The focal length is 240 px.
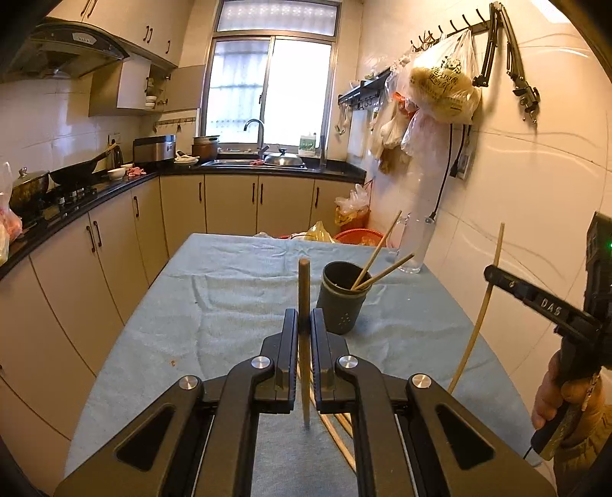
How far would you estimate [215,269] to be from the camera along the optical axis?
0.51 meters

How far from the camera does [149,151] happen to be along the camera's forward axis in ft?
4.05

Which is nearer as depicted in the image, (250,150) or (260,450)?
(260,450)

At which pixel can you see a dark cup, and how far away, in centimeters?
[342, 306], 35.3 centimeters

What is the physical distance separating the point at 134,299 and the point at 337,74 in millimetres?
2299

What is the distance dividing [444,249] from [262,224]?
47.24 inches

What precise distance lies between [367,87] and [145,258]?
1.77 meters

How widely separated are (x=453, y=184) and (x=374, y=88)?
0.91m

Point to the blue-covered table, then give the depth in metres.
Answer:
[230, 291], 0.449 metres

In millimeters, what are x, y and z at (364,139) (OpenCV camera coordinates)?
(414, -793, 1443)

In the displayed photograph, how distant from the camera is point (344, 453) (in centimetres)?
19.6

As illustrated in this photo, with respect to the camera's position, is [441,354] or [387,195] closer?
[441,354]

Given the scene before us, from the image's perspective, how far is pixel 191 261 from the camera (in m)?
0.52

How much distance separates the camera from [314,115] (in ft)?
6.03

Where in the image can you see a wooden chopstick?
[304,291]

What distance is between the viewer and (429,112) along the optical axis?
565mm

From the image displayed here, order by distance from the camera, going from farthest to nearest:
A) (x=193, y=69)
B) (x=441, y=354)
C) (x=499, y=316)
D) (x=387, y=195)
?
(x=193, y=69)
(x=387, y=195)
(x=499, y=316)
(x=441, y=354)

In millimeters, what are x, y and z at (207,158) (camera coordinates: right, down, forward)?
(-768, -761, 1637)

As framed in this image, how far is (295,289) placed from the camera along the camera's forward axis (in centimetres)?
48.4

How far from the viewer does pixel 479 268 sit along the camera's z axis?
1.785 feet
